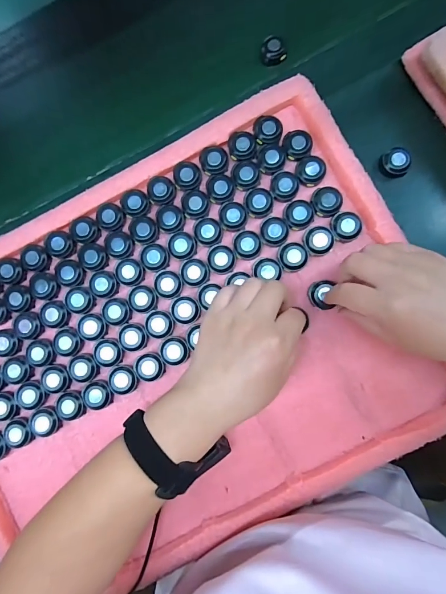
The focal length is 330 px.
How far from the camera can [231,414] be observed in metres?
0.265

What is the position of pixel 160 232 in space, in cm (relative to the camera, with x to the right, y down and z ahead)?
(-6.6, -6.8, 35.1)

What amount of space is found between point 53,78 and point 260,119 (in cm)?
29.5

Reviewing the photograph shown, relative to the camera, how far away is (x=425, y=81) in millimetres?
343

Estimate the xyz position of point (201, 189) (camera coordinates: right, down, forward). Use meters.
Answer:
(-0.023, -0.114, 0.353)

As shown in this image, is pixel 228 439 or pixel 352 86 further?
pixel 352 86

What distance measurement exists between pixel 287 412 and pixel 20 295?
11.89 inches

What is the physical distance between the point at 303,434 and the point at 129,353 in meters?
0.197

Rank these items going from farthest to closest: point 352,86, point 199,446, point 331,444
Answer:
point 352,86, point 331,444, point 199,446

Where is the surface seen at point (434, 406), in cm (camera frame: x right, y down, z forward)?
(20.6, 10.7, 32.4)

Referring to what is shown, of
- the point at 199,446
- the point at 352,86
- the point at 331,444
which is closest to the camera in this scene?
the point at 199,446

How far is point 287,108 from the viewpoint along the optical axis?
354 mm

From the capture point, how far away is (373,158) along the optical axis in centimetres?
37.1

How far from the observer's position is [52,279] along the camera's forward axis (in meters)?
0.352

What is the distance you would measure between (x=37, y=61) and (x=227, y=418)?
0.502m

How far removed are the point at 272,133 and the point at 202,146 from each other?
7.4cm

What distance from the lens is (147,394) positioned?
0.347m

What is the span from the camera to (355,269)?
0.921 ft

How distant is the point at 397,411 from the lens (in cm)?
32.9

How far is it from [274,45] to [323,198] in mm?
195

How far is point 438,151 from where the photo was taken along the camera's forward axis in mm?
355

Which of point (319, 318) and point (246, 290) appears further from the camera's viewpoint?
point (319, 318)

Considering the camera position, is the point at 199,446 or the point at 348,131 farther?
the point at 348,131
